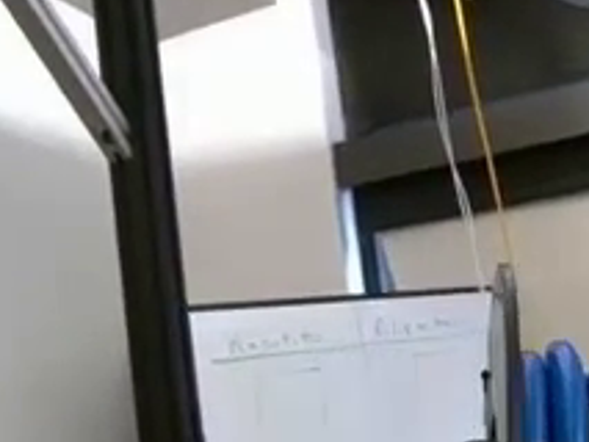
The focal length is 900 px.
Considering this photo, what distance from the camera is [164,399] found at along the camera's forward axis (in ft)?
2.086

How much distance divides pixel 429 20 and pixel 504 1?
0.307 metres

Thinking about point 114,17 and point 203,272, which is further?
point 203,272

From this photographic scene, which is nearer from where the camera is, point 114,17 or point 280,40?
point 114,17

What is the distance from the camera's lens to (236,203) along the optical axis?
141.85 inches

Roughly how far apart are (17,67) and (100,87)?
2.780 metres

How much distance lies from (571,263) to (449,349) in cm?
60.6

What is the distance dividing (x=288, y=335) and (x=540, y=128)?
128.9 cm

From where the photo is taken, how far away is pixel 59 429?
3.047 metres

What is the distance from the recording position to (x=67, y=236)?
10.704 feet

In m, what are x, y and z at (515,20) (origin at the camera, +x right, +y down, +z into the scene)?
(0.878, -0.784, 3.532)

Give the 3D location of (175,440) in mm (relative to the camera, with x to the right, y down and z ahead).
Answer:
(-82, 155, 631)

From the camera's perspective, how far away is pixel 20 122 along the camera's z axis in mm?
3237

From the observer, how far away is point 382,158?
3667mm

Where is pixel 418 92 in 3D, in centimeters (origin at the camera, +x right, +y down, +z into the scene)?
(51.6, -51.5, 367.1)

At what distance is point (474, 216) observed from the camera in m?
3.558

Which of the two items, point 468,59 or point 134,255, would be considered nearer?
point 134,255

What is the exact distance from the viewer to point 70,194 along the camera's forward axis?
331.5cm

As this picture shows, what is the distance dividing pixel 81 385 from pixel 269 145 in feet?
3.898

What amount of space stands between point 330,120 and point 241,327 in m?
1.135

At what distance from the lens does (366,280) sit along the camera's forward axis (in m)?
3.679
